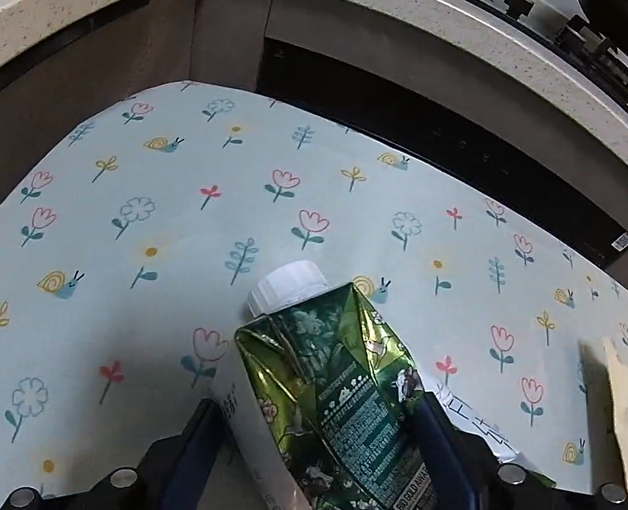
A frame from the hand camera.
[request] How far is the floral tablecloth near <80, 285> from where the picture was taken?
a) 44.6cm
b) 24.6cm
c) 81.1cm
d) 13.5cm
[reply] d
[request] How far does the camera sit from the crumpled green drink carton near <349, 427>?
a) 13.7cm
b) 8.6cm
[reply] b
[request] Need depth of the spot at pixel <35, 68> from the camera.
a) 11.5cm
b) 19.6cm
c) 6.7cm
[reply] b
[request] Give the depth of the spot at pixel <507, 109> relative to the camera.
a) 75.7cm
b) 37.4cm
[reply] b
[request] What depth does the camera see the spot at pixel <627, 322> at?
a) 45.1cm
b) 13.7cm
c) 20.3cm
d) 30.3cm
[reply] c
